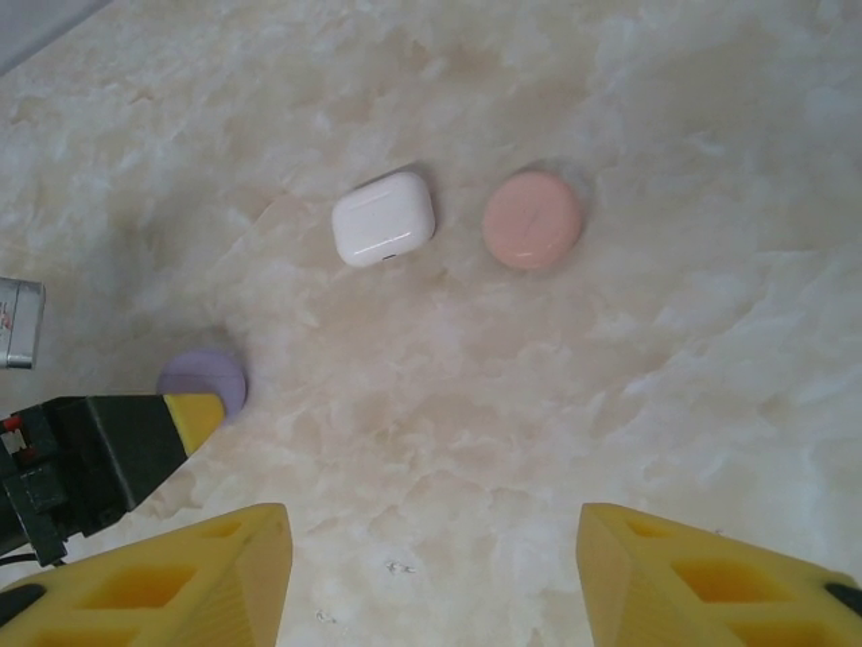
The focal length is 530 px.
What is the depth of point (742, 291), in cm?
23.4
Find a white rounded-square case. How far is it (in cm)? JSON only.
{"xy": [384, 219], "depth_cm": 28.9}
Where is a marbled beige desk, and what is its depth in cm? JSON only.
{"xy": [701, 364], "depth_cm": 23.5}
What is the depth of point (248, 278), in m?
0.34
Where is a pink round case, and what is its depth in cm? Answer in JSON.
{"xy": [534, 219], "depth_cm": 25.5}
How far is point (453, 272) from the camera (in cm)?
28.9
